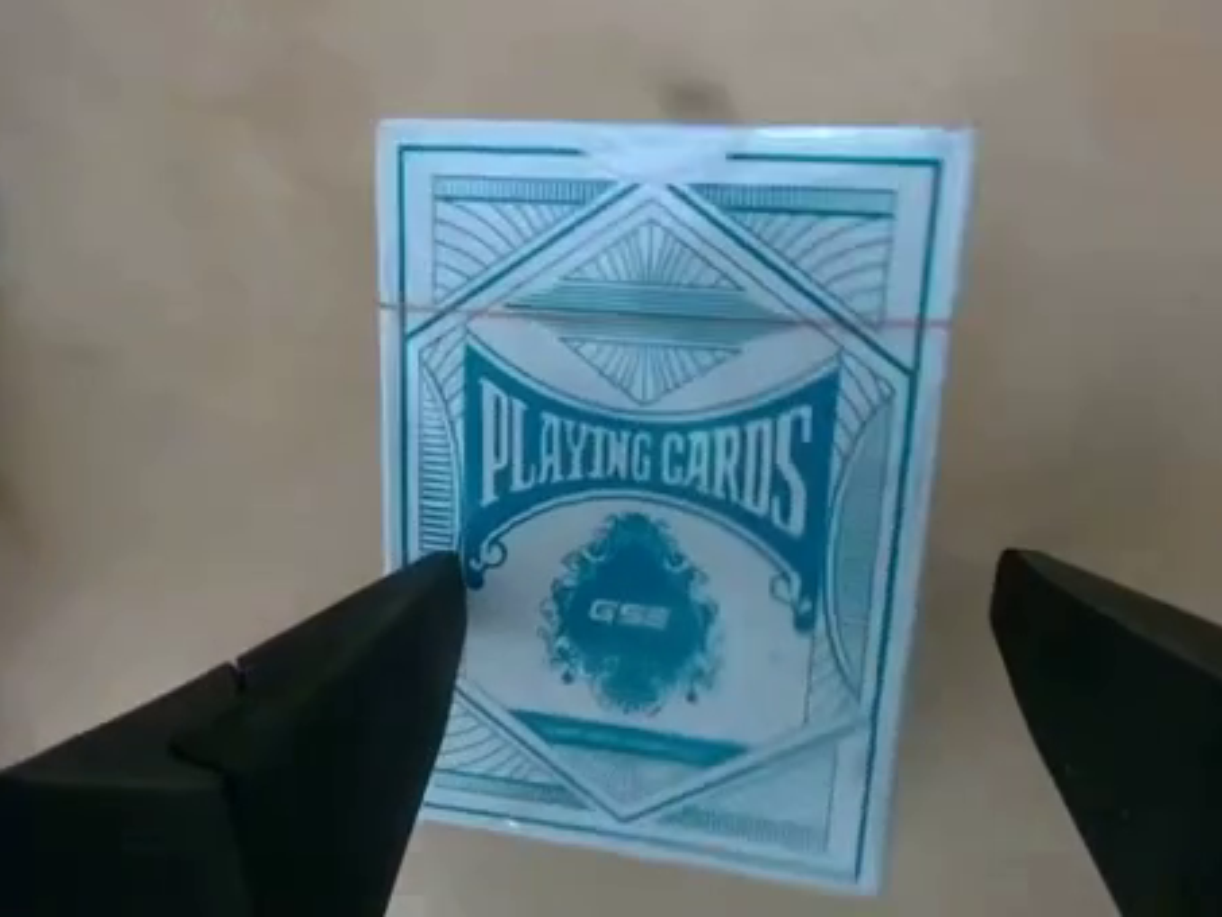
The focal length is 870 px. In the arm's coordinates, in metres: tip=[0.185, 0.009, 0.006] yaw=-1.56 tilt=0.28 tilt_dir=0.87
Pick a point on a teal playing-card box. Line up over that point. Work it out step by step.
Teal playing-card box: pixel (667, 459)
Going straight down, the gripper lands at: (727, 583)
Offset right in the picture ~ -0.006 m
Offset up in the picture ~ 0.016 m
Picture right, in the arm's axes = (cos(yaw), sin(yaw)) = (cos(-1.56), sin(-1.56)) = (0.011, -1.000)
Picture up, in the arm's axes = (-sin(yaw), cos(yaw)) = (1.000, 0.011)
Move = offset right * picture right + offset up * picture up = -0.006 * (0.011, -1.000) + 0.016 * (1.000, 0.011) = (0.016, 0.006) m
Goal = tip + move = (0.185, 0.009) + (0.016, 0.006) = (0.201, 0.015) m
Distance to move = sqrt(0.016**2 + 0.006**2) = 0.017 m
Lined up already (within 0.02 m)? 0.017 < 0.02, so yes
